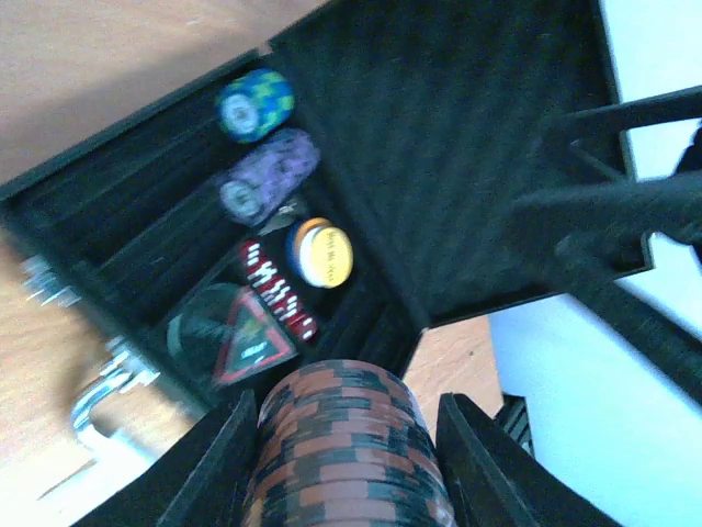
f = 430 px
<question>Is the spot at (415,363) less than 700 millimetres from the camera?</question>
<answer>Yes</answer>
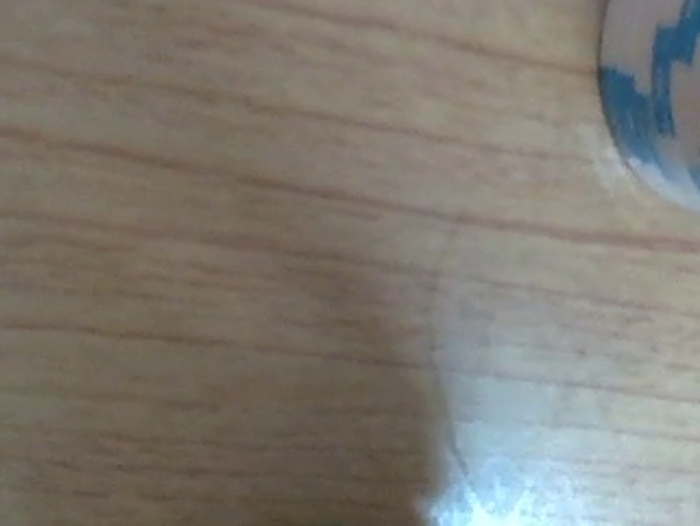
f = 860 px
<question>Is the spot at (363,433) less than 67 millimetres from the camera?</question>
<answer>No</answer>
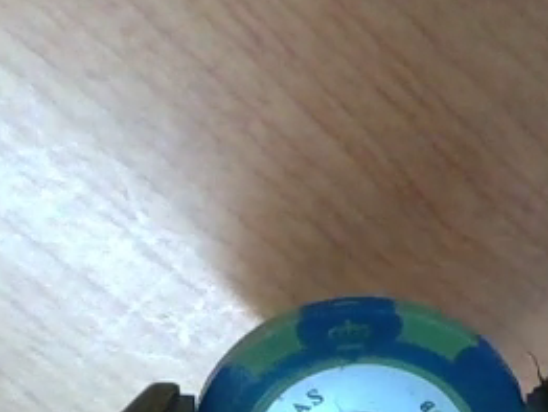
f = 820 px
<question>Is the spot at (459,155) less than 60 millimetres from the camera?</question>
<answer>No</answer>
